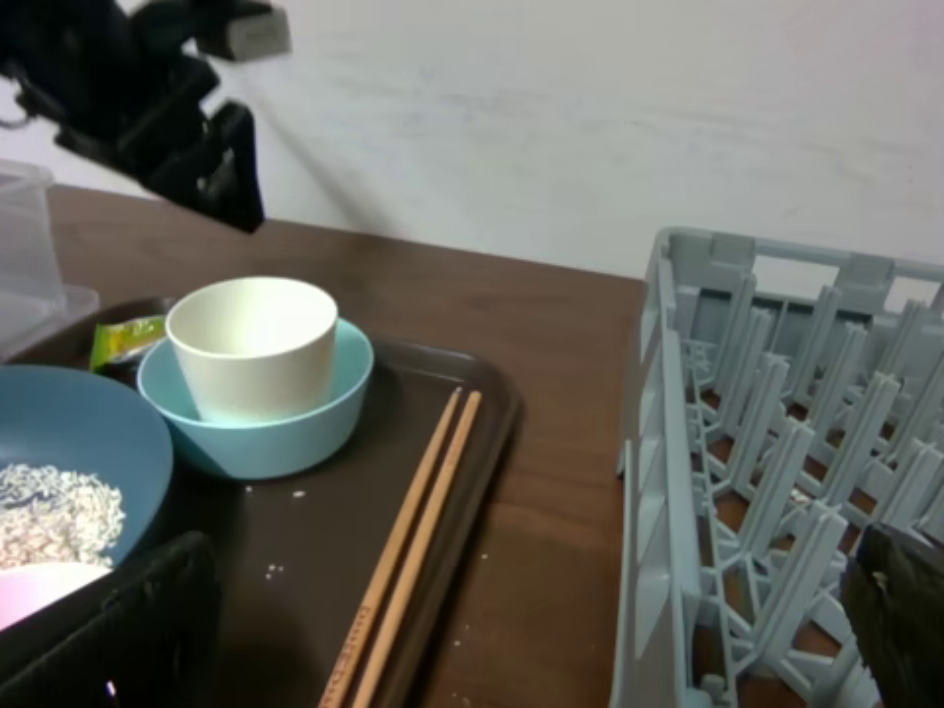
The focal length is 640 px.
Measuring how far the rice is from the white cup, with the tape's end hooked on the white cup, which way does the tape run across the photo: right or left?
left
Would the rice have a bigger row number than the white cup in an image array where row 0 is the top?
yes
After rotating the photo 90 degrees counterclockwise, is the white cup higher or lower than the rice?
higher
